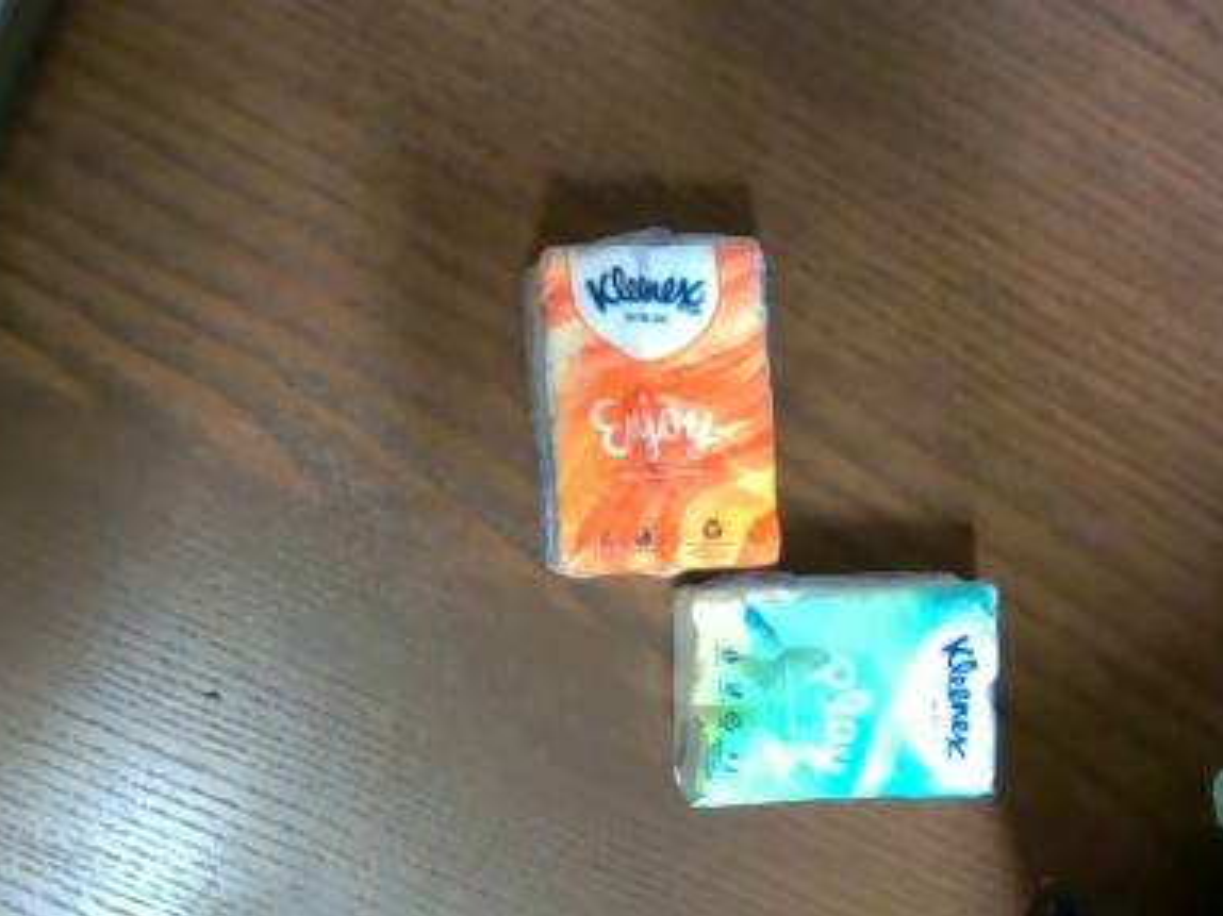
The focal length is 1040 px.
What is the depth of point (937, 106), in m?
0.258
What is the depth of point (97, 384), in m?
0.248
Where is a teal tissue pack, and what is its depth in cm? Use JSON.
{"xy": [835, 668], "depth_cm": 23.8}
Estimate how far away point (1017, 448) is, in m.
0.269
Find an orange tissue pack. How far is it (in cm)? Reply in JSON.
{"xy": [649, 298], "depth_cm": 23.0}
